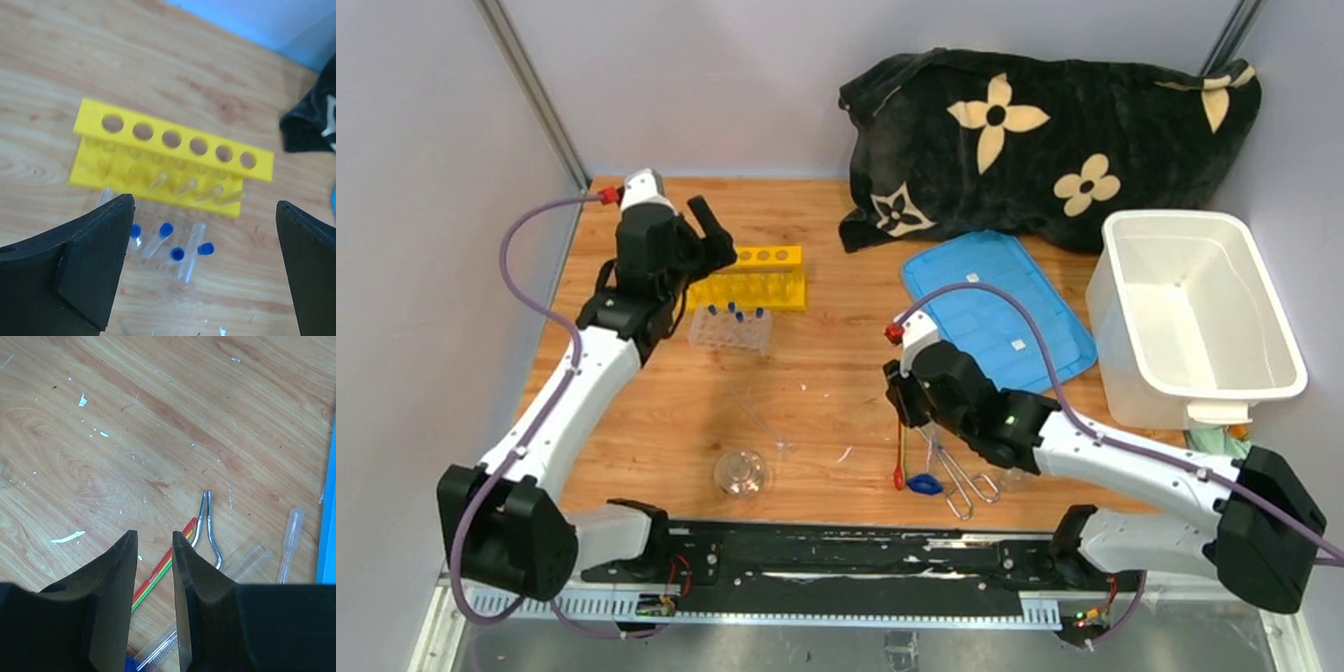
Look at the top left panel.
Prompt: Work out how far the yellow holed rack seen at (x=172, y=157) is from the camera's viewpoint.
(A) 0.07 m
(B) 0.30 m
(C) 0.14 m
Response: (B) 0.30 m

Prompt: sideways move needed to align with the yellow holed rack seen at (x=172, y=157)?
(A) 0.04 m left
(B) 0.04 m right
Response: (A) 0.04 m left

